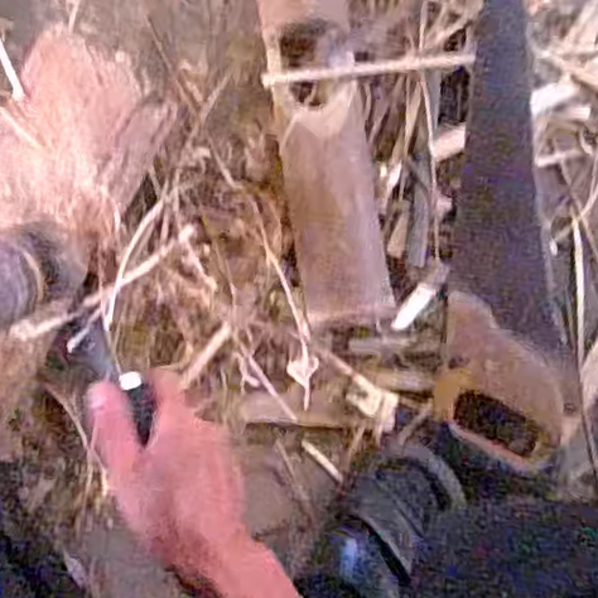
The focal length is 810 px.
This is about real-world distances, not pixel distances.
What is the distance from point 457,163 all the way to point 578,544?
305mm

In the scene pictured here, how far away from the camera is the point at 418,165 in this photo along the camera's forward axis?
2.201ft

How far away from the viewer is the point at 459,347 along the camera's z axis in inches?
26.17

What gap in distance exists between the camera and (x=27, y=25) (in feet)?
2.068

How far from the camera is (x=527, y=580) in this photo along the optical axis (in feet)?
1.870

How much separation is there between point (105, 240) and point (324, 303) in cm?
17.3

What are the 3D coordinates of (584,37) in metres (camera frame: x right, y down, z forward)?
(0.249, -0.231, 0.721)

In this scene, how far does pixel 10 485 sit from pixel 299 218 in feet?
0.949

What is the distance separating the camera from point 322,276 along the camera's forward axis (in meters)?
0.628

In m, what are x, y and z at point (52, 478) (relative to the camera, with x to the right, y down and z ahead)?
(-0.191, 0.138, 0.619)

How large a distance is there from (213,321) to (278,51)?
0.221m

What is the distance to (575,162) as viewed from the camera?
0.713 meters

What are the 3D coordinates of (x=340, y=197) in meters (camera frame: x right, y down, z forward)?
(0.030, -0.079, 0.626)

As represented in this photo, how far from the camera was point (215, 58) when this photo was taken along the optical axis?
66.1 cm

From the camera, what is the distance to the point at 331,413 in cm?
65.4

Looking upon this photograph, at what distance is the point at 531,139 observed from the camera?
0.696 metres

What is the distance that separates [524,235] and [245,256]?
24.0cm

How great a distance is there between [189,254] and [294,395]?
0.139m

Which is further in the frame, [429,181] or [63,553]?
[429,181]
